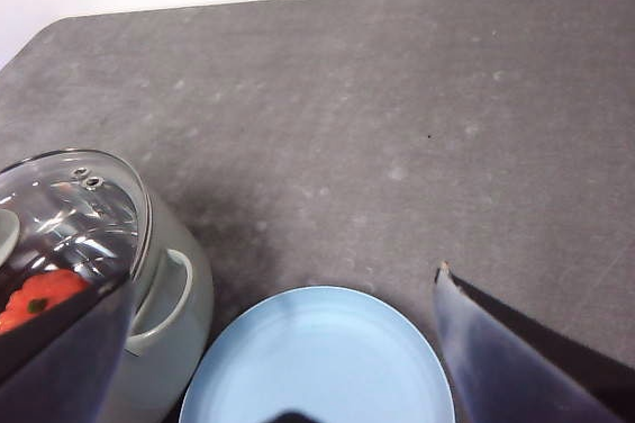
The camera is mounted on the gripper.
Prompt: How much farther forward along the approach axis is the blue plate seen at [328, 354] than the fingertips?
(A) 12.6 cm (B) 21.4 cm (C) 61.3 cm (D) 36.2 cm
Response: B

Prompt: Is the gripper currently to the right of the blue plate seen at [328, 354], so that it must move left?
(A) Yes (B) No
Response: B

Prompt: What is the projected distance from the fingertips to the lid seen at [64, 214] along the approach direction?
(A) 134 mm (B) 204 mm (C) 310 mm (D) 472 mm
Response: C

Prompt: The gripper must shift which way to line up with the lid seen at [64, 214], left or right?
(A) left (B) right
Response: A

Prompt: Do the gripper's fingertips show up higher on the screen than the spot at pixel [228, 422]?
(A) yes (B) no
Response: A

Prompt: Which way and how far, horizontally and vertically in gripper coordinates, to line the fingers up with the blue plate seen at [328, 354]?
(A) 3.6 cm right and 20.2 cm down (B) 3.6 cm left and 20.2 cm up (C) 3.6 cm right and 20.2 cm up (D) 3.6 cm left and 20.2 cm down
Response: A

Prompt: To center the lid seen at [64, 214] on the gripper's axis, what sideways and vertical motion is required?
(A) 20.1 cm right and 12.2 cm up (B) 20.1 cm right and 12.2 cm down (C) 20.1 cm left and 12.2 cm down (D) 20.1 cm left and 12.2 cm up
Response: C

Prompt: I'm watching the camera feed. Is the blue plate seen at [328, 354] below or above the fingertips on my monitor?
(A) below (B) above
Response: A

